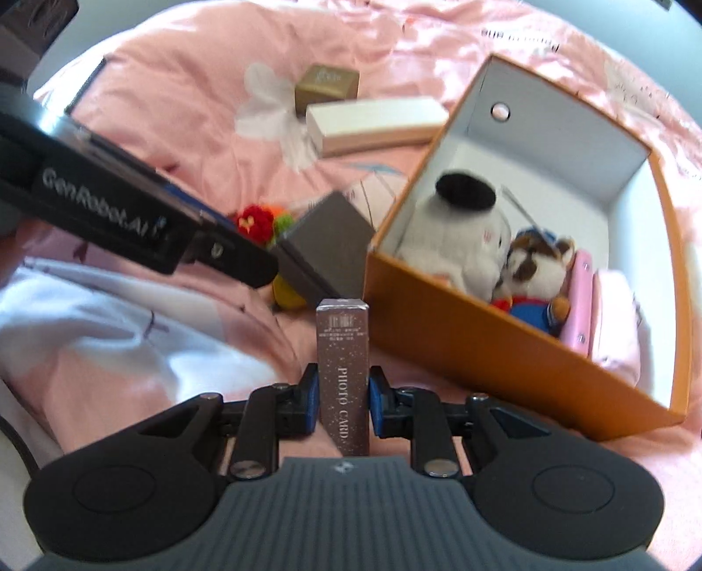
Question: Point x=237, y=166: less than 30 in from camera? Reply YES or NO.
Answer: YES

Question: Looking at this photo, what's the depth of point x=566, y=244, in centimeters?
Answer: 20.4 cm

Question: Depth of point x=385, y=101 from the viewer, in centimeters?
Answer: 30.7 cm

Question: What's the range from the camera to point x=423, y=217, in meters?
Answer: 0.203 m

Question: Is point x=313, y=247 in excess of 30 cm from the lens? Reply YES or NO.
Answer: NO

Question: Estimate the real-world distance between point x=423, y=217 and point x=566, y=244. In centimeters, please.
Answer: 11.7 cm

